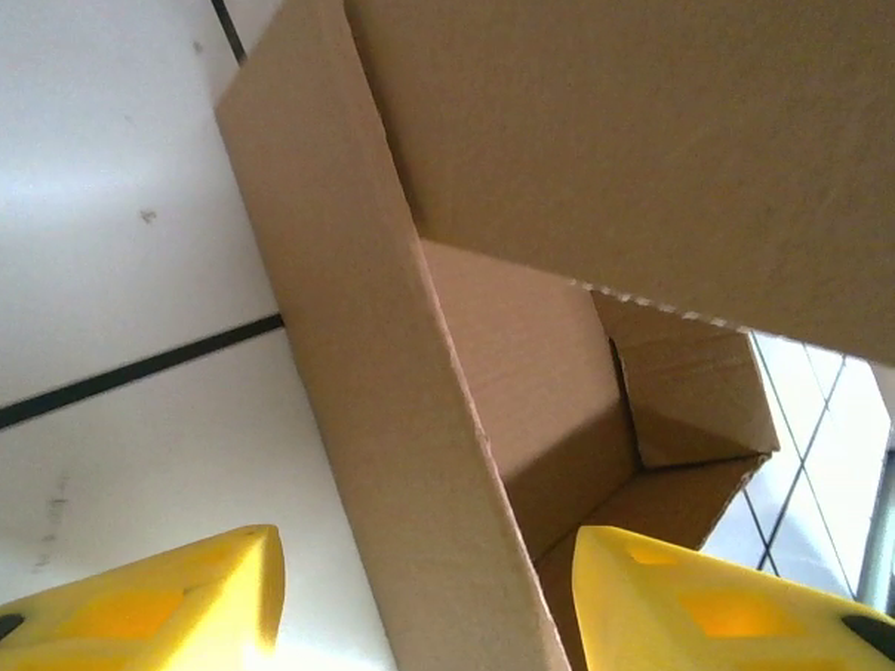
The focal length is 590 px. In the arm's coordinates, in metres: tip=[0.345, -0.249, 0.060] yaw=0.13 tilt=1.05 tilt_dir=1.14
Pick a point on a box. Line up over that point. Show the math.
Box: pixel (501, 408)
Where the gripper would land: (268, 556)
Gap right in the image ≈ 0.078 m
Gap up in the image ≈ 0.047 m
Image right, in the arm's axes = (cos(yaw), sin(yaw)) = (cos(0.13), sin(0.13)) = (0.992, 0.130)
Image up, in the arm's axes = (-sin(yaw), cos(yaw)) = (-0.130, 0.992)
Move = gap right × image right + gap up × image up = 0.078 × (0.992, 0.130) + 0.047 × (-0.130, 0.992) = (0.071, 0.057) m
Goal = tip + move = (0.345, -0.249) + (0.071, 0.057) = (0.416, -0.192) m
Length of the move = √(0.071² + 0.057²) = 0.091 m
Lined up already (within 0.02 m)? 0.091 ≥ 0.02, so no
